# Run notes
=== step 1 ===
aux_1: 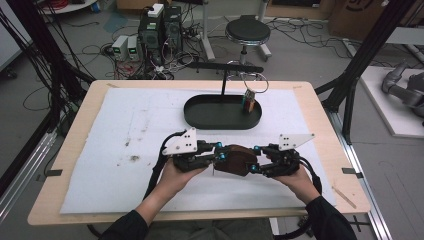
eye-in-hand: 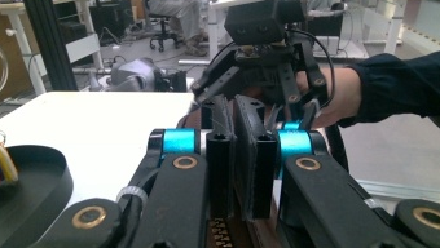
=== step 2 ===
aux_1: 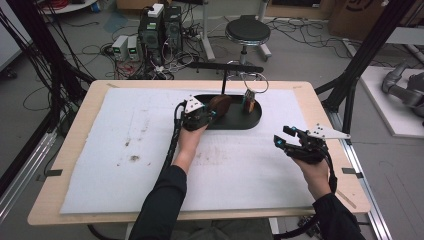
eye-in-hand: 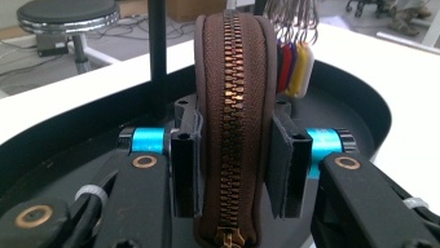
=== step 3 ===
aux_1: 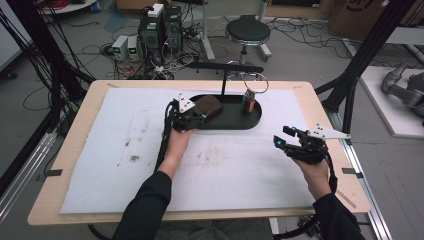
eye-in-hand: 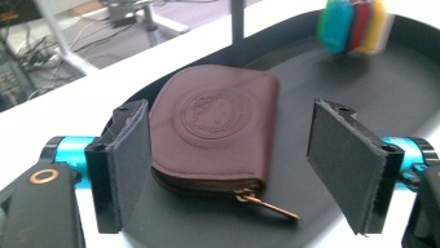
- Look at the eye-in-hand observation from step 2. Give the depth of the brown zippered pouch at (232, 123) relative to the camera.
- 9.2 cm
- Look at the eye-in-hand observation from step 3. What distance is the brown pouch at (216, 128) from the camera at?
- 18.3 cm
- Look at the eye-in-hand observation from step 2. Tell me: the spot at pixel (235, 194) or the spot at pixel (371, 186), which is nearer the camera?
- the spot at pixel (371, 186)
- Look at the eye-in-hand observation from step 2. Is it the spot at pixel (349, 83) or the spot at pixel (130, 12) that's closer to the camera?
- the spot at pixel (349, 83)
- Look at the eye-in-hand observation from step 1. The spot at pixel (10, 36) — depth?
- 200.9 cm
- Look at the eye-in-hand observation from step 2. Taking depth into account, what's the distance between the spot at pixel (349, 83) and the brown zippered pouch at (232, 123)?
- 19.7 cm
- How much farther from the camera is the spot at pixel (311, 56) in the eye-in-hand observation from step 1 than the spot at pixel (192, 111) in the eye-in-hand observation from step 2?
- 12.7 cm
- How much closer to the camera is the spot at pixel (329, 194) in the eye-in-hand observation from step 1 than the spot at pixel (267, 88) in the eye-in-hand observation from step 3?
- 14.9 cm
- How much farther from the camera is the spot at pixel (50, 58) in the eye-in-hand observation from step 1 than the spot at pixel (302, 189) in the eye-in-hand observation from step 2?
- 111.5 cm
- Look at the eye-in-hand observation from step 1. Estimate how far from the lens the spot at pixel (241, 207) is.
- 9.2 cm
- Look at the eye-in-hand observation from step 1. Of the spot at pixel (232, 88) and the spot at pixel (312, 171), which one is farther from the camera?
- the spot at pixel (232, 88)
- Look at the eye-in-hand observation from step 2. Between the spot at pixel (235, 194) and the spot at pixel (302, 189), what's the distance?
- 2.3 cm
